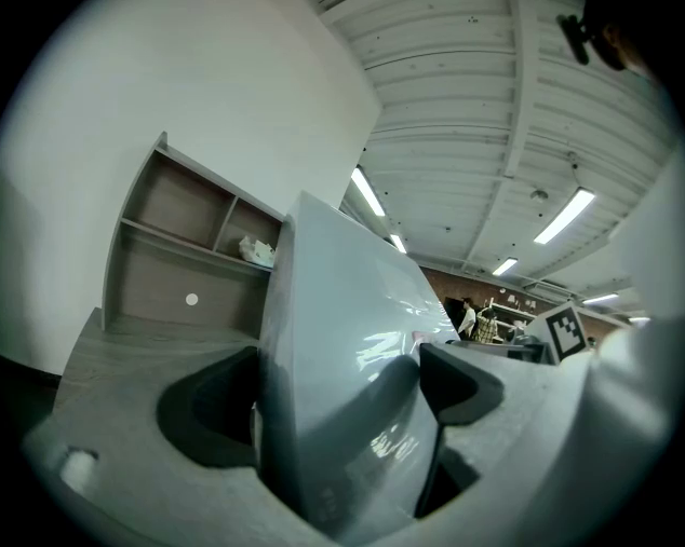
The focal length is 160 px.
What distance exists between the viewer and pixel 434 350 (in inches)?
3.17

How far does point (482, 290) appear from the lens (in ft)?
13.51

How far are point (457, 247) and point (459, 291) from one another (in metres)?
1.71

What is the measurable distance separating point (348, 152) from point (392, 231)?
3.24 m

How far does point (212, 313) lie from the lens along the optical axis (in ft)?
1.96

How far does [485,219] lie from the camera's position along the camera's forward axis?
195.3 cm

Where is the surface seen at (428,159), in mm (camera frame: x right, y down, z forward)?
(1070, -1429, 1643)

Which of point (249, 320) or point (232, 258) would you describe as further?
point (249, 320)

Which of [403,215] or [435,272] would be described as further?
[435,272]

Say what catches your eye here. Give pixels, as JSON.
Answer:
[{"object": "slab", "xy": [344, 352]}]

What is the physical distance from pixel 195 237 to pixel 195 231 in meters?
0.02

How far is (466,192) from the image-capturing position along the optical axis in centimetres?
186.7

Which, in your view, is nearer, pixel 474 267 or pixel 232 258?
pixel 232 258

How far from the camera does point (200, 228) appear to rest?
486mm

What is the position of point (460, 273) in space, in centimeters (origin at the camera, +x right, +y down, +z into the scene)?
(372.0, 0.7, 447.7)

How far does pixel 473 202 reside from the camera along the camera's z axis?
195.5 cm

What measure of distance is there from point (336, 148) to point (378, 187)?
1.98 metres

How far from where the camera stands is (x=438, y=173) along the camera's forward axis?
1.79 m
